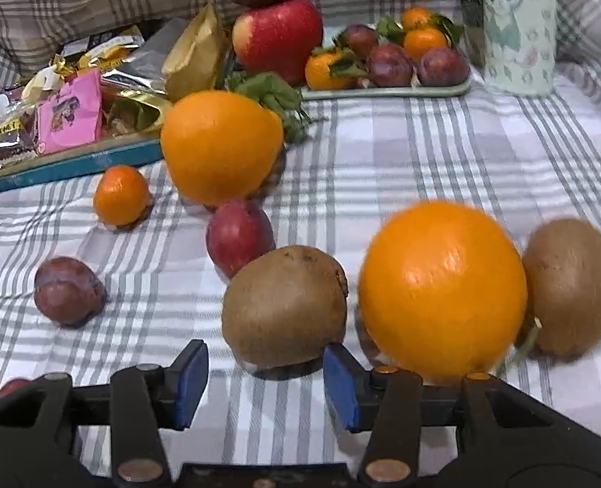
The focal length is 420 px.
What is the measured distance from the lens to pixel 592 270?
14.2 cm

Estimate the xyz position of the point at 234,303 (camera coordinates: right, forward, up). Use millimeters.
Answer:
(-26, 165, -23)

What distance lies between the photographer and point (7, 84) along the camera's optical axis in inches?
16.23

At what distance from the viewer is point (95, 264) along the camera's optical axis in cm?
24.4

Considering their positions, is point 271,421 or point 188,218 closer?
point 271,421

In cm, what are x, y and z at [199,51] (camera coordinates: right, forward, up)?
(-7.8, 30.4, 15.3)

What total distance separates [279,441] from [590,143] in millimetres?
288

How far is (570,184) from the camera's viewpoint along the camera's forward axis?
0.229 meters

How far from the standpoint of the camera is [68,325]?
0.218 metres

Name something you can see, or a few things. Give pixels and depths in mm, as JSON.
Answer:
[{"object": "kiwi", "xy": [284, 306], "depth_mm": 154}, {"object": "fruit tray", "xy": [387, 92], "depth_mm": 298}]

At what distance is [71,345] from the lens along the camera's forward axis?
20.8cm

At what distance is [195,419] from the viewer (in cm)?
17.5

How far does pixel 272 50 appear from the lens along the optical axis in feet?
0.989

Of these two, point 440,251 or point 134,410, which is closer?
point 134,410

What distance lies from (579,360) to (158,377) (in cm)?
17.9

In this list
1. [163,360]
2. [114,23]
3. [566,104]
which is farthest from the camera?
[114,23]

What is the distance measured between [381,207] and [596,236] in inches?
4.87

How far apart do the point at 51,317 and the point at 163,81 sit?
20.3 centimetres
